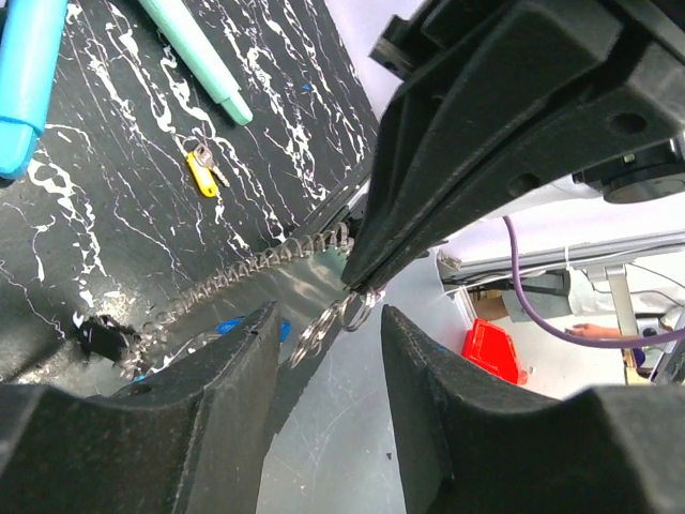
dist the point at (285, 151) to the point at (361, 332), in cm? 28.0 cm
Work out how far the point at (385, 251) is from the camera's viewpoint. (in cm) 15.8 cm
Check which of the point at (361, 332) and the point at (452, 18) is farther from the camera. The point at (361, 332)
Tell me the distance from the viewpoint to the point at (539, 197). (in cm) 42.3 cm
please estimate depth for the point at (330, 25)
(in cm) 70.0 cm
